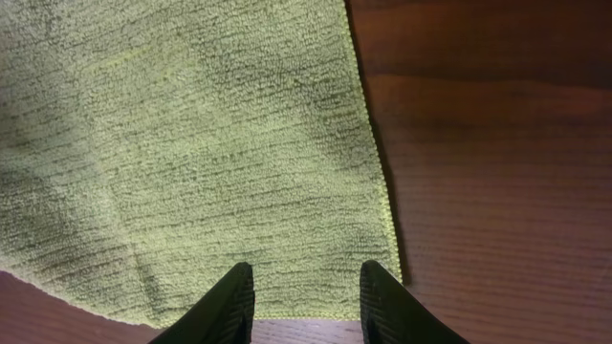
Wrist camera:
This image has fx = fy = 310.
**Ranking pixel x=335, y=285 and pixel x=396, y=308 by distance from the camera, which comes out farther?**
The more distant is pixel x=335, y=285.

**If you stretched a string from pixel x=194, y=66 straight to pixel x=396, y=308, how long would it be?**
Approximately 13.5 cm.

**Is pixel x=44, y=56 at less than 9 cm from the camera? Write 1 for yes and 0 for no.**
0

